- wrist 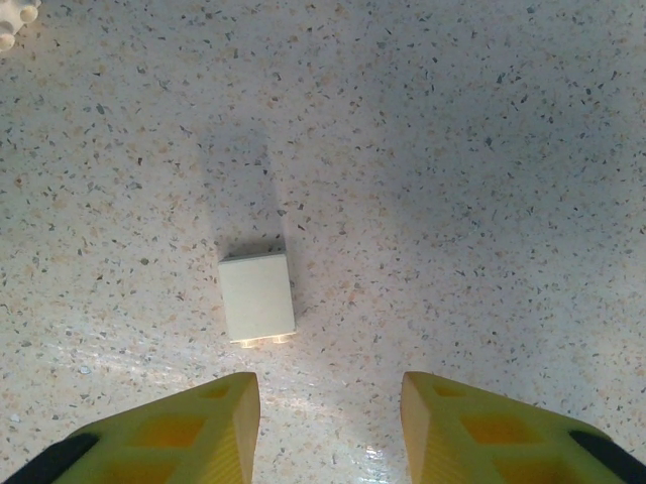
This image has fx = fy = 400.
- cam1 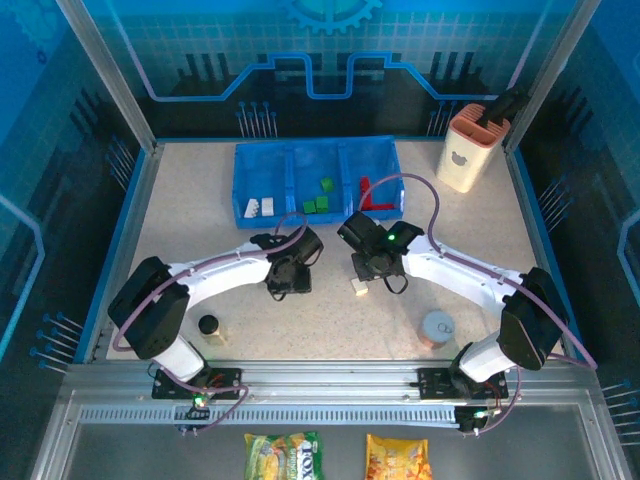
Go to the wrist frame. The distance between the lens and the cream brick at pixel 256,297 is 7.2 inches.
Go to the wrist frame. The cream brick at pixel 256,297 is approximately 1.2 inches in width.
